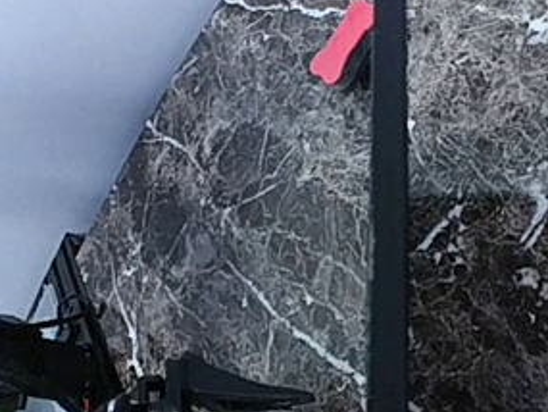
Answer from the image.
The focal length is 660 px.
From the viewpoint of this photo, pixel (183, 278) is 585 millimetres away.
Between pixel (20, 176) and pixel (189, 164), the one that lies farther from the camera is pixel (20, 176).
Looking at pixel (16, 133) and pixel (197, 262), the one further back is pixel (16, 133).
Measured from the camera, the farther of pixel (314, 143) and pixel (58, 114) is pixel (58, 114).
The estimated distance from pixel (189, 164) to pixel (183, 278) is 115 millimetres.
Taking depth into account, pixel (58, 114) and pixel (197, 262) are 291 millimetres apart.
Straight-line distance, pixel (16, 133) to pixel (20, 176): 55 millimetres.
